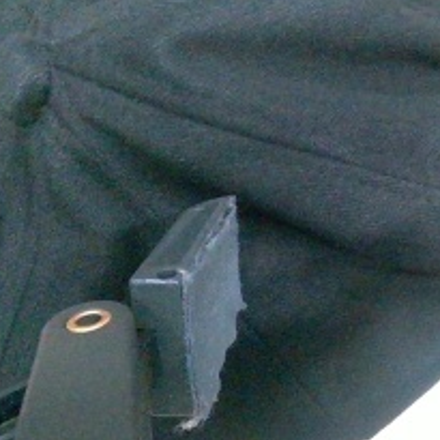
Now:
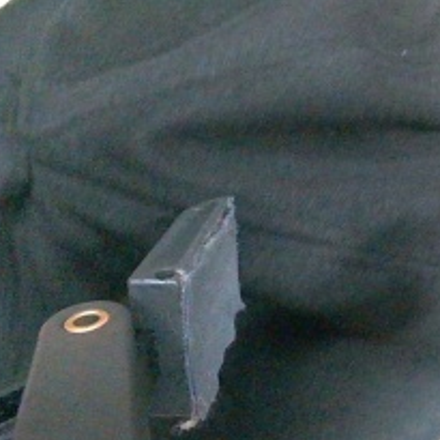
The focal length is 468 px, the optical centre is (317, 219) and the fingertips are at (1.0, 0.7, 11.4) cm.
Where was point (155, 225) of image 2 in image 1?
[172, 134]
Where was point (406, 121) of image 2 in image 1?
[418, 53]
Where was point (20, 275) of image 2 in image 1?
[34, 193]
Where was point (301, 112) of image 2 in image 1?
[316, 33]
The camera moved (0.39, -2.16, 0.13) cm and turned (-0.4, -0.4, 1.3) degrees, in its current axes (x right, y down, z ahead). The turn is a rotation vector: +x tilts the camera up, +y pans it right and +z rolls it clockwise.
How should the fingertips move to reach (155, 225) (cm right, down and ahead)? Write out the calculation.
Match in image 1: (172, 134)
Lens distortion: small
With the camera's turn undone = (172, 134) rotated by (0.4, 0.4, -1.3) degrees = (173, 134)
Shift in y = 134 - 225 = -91 px
Pixels from centre = 134 - 219 = -85 px
Depth = (focal length · move down - pixels from centre · move ahead) / shift = (468 · (-2.16) - (-85) · 0.13) / (-91) = (-1010.88 - (-11.05)) / (-91) = -999.83 / (-91) = 11.0 cm
Right of the camera = (x - centre x) · depth / focal length = (155 - 317) · 11.0 / 468 = -3.8 cm
Down from the camera = (y - centre y) · depth / focal length = (225 - 219) · 11.0 / 468 = 0.1 cm
Offset = (right, down, depth) - fingertips = (-3.8, 0.1, 11.0) - (1.0, 0.7, 11.4) = (-4.8, -0.6, -0.4) cm
If I closed now, would that point be between the fingertips? maybe
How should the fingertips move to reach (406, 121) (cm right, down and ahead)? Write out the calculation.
Match in image 1: (418, 53)
Lens distortion: small
With the camera's turn undone = (418, 53) rotated by (0.4, 0.4, -1.3) degrees = (418, 47)
Shift in y = 47 - 121 = -74 px
Pixels from centre = 47 - 219 = -172 px
Depth = (focal length · move down - pixels from centre · move ahead) / shift = (468 · (-2.16) - (-172) · 0.13) / (-74) = (-1010.88 - (-22.36)) / (-74) = -988.52 / (-74) = 13.4 cm
Right of the camera = (x - centre x) · depth / focal length = (406 - 317) · 13.4 / 468 = 2.5 cm
Down from the camera = (y - centre y) · depth / focal length = (121 - 219) · 13.4 / 468 = -2.8 cm
Offset = (right, down, depth) - fingertips = (2.5, -2.8, 13.4) - (1.0, 0.7, 11.4) = (1.5, -3.5, 2.0) cm
If I closed now, would that point be between the fingertips? no
